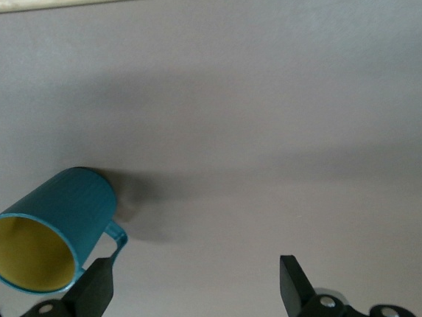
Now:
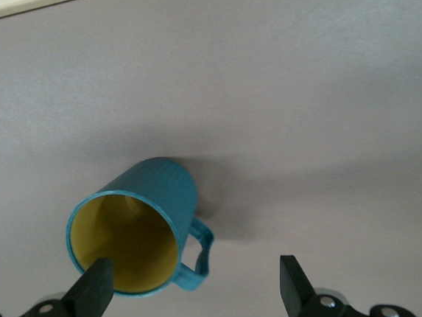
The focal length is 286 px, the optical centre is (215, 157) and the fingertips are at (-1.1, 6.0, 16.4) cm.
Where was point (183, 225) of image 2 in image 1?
[85, 240]
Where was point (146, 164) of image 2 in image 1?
[65, 177]
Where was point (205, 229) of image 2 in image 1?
[121, 232]
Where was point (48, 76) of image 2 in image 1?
out of view
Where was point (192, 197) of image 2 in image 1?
[108, 208]
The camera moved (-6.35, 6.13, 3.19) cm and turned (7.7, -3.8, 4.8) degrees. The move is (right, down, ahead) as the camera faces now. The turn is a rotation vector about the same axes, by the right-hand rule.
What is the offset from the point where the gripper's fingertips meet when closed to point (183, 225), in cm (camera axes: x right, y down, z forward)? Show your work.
Match in image 1: (85, 240)
Lens distortion: small
With the camera's turn undone = (85, 240) rotated by (-7.7, 3.8, -4.8) degrees = (110, 291)
Disparity in x = 110 - 183 = -73 px
Pixels from centre = 110 - 215 = -105 px
Depth = (focal length × move right - pixels from centre × move ahead) / disparity = (286 × (-6.35) - (-105) × 3.19) / (-73) = (-1816.1 - (-334.95)) / (-73) = -1481.15 / (-73) = 20.3 cm
Right of the camera = (x - centre x) × depth / focal length = (183 - 215) × 20.3 / 286 = -2.3 cm
Down from the camera = (y - centre y) × depth / focal length = (225 - 157) × 20.3 / 286 = 4.8 cm
From the fingertips = (right, down, depth) - fingertips = (-2.3, 4.8, 20.3) - (-1.1, 6.0, 16.4) = (-1.2, -1.2, 3.9) cm
Between the fingers? no
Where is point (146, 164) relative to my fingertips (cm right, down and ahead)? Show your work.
Match in image 1: (65, 177)
Lens distortion: small
With the camera's turn undone = (65, 177) rotated by (-7.7, 3.8, -4.8) degrees = (89, 227)
Disparity in y = 227 - 164 = 63 px
Pixels from centre = 227 - 157 = 70 px
Depth = (focal length × move down - pixels from centre × move ahead) / disparity = (286 × 6.13 - 70 × 3.19) / 63 = (1753.18 - 223.3) / 63 = 1529.88 / 63 = 24.3 cm
Right of the camera = (x - centre x) × depth / focal length = (146 - 215) × 24.3 / 286 = -5.9 cm
Down from the camera = (y - centre y) × depth / focal length = (164 - 157) × 24.3 / 286 = 0.6 cm
From the fingertips = (right, down, depth) - fingertips = (-5.9, 0.6, 24.3) - (-1.1, 6.0, 16.4) = (-4.8, -5.4, 7.9) cm
Between the fingers? no
